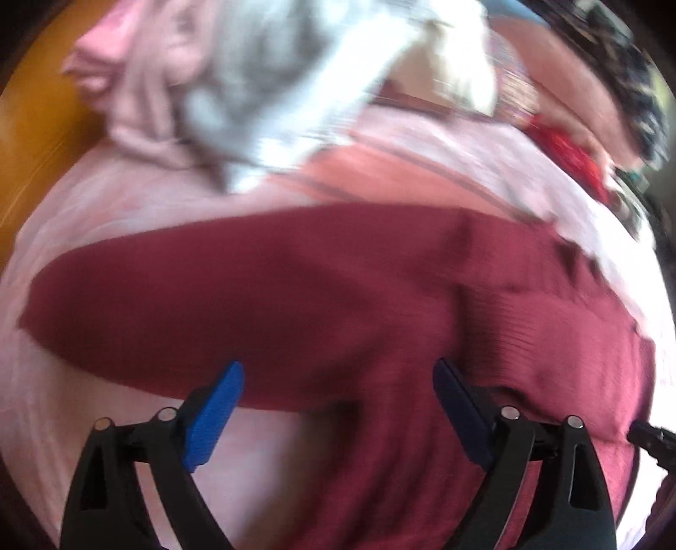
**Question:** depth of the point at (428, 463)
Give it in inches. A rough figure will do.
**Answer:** It's roughly 5 inches from the lens.

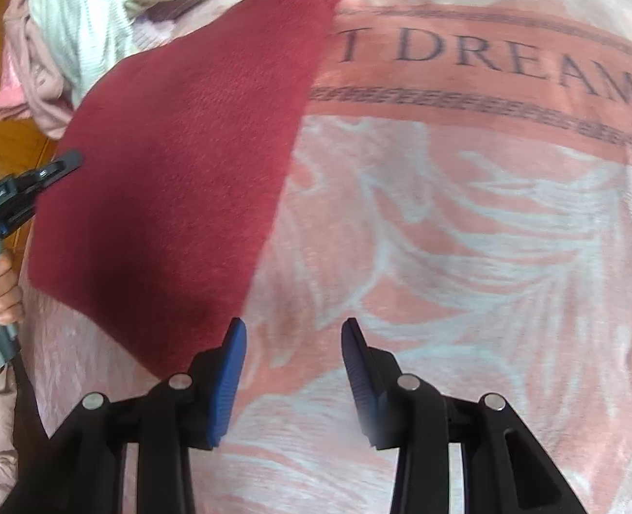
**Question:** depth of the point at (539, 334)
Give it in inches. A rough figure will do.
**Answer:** It's roughly 4 inches from the lens.

